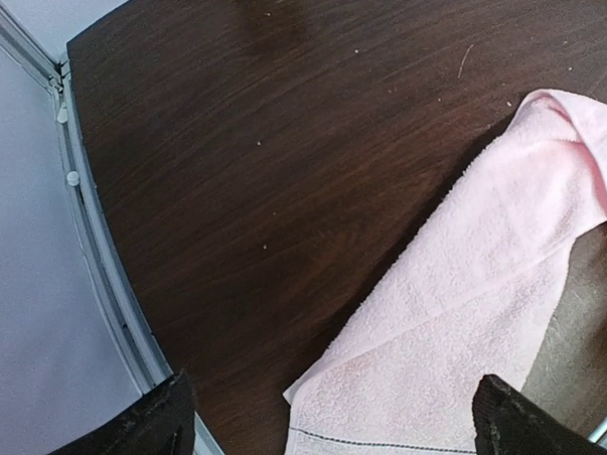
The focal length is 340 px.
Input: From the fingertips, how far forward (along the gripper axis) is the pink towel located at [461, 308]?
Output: 11.3 centimeters
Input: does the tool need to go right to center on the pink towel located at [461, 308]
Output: yes
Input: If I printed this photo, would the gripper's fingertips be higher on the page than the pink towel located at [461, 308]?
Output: no
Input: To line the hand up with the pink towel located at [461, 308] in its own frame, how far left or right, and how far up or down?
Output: right by 8.8 centimeters, down by 5.7 centimeters
